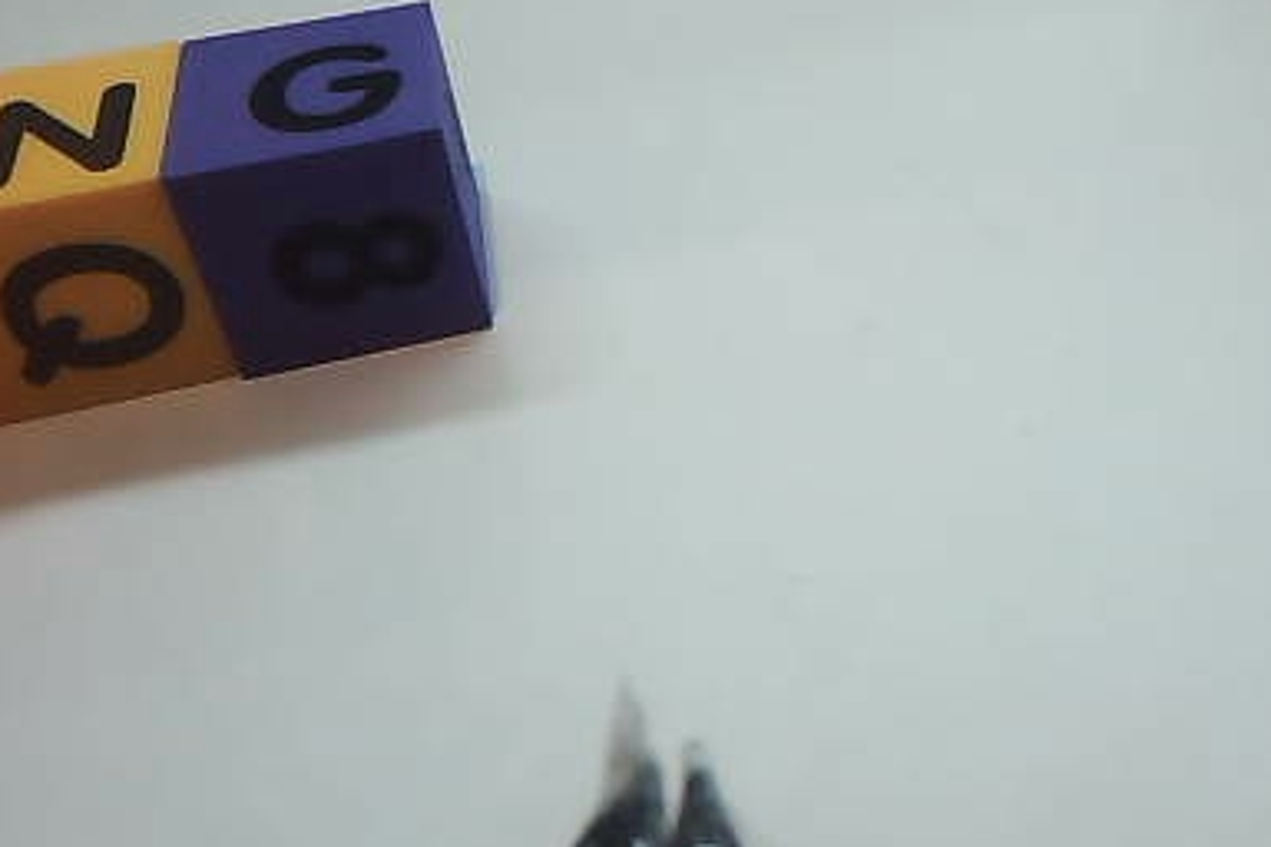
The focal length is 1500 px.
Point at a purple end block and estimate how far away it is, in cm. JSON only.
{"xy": [319, 183], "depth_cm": 28.2}
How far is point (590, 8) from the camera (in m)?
0.417
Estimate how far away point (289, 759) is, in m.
0.236
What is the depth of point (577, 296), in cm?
32.0
